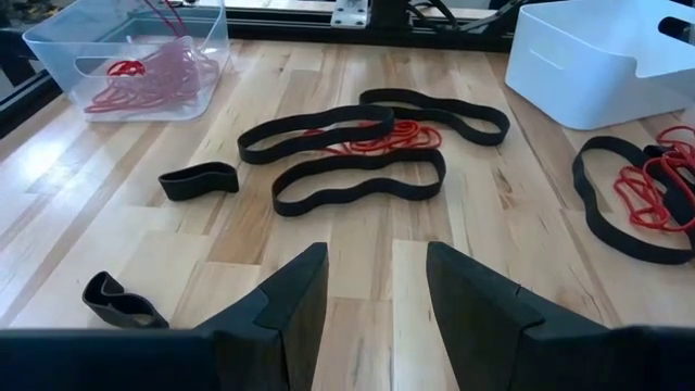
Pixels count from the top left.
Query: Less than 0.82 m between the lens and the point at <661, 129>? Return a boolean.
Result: true
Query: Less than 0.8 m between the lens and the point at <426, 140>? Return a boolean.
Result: true
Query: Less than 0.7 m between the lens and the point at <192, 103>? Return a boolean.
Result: true
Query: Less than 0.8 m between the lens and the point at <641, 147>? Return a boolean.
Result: true
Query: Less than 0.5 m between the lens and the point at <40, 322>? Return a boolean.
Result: true
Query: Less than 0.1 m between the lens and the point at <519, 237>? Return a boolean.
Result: false
